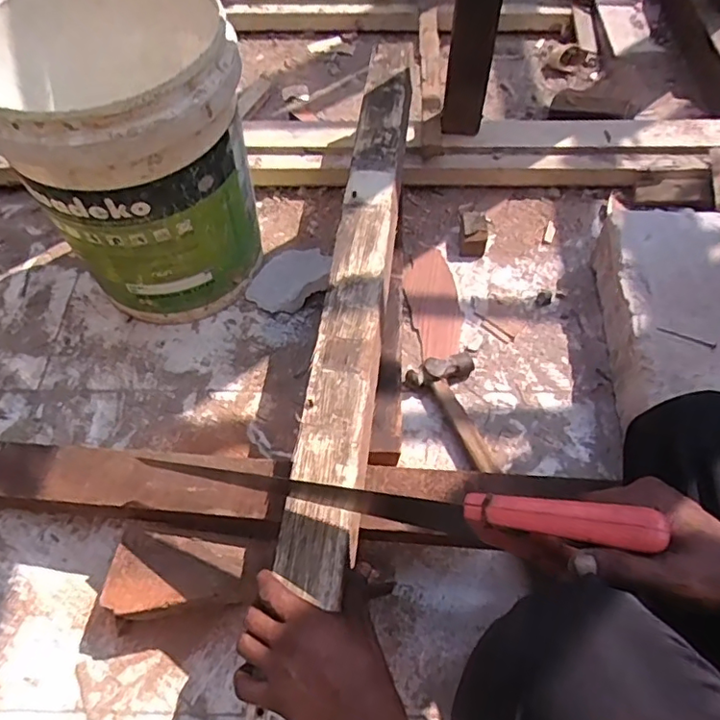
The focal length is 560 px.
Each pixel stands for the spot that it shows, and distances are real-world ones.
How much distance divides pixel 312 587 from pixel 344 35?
1.26 meters

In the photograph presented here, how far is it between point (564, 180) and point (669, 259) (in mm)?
269

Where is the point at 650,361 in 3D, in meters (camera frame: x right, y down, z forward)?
(0.358, 0.003, 0.687)

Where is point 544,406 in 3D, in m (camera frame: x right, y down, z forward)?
(0.256, 0.065, 0.772)

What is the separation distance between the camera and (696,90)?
106.3 centimetres

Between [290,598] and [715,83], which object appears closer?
[290,598]

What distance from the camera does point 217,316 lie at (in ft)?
2.85

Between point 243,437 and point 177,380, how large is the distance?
5.41 inches

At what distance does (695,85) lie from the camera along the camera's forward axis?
1.06 meters

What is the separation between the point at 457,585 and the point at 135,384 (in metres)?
0.52

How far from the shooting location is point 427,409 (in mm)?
772

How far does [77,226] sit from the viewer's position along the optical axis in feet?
2.26

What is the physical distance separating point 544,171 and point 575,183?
56 mm

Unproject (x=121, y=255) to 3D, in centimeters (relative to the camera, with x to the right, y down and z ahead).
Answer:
(-30.4, -13.3, 72.4)

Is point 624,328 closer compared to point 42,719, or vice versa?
point 42,719

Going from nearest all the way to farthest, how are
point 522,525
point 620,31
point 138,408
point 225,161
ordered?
point 522,525 → point 225,161 → point 138,408 → point 620,31

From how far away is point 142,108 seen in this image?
563 millimetres

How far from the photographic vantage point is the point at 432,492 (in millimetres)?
580

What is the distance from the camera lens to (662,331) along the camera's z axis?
0.70 m

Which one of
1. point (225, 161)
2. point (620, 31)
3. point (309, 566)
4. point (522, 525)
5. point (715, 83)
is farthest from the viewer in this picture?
point (620, 31)

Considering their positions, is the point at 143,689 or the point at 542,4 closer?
the point at 143,689

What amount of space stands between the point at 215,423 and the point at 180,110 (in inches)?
15.48

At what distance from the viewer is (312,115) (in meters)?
1.17
